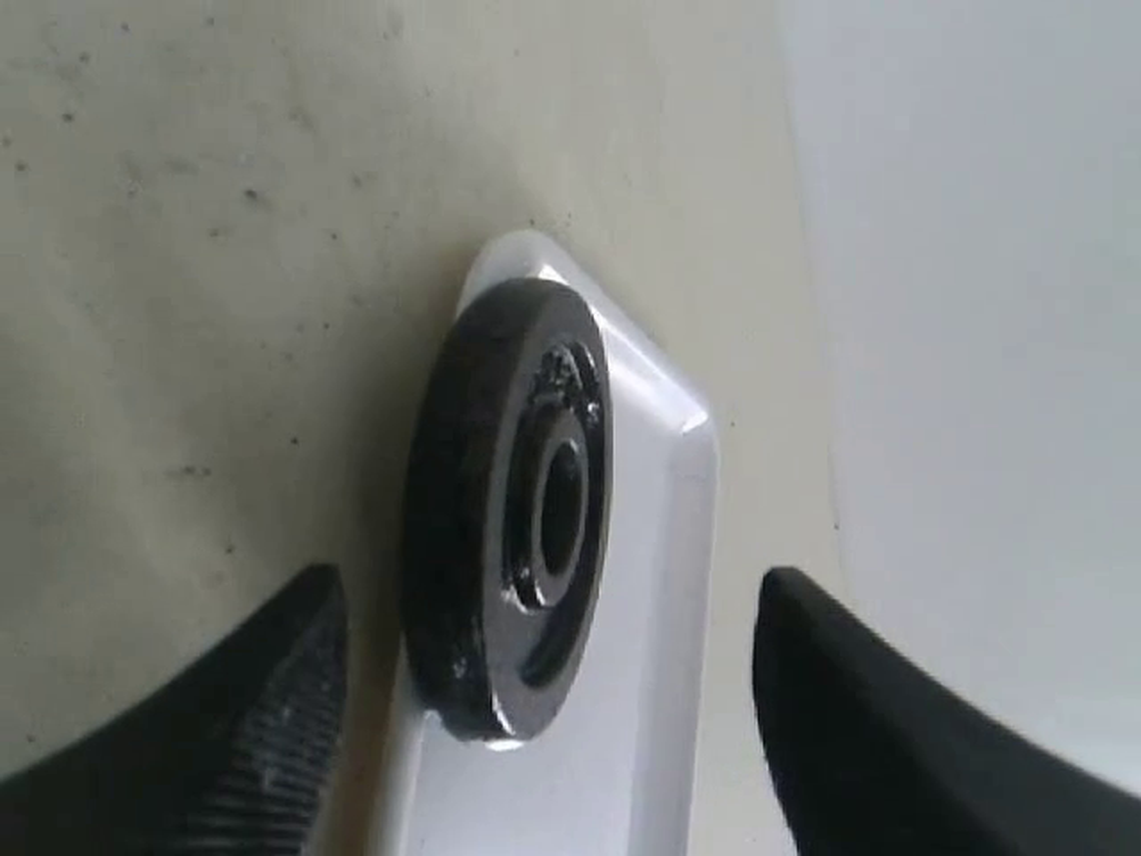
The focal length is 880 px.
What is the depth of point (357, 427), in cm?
15.4
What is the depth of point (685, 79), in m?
0.327
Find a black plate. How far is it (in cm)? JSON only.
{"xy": [473, 534], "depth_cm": 13.8}
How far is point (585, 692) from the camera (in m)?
0.249
